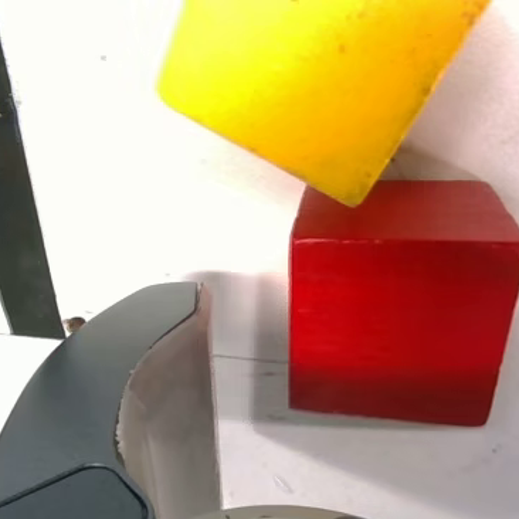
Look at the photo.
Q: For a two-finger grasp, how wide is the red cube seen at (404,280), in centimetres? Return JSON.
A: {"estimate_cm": 3.9}
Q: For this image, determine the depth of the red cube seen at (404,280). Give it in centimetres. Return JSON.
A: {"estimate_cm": 9.9}
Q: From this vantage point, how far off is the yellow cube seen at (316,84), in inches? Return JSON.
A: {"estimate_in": 3.4}
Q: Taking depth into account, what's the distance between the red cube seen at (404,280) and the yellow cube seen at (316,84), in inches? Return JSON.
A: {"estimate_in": 1.4}
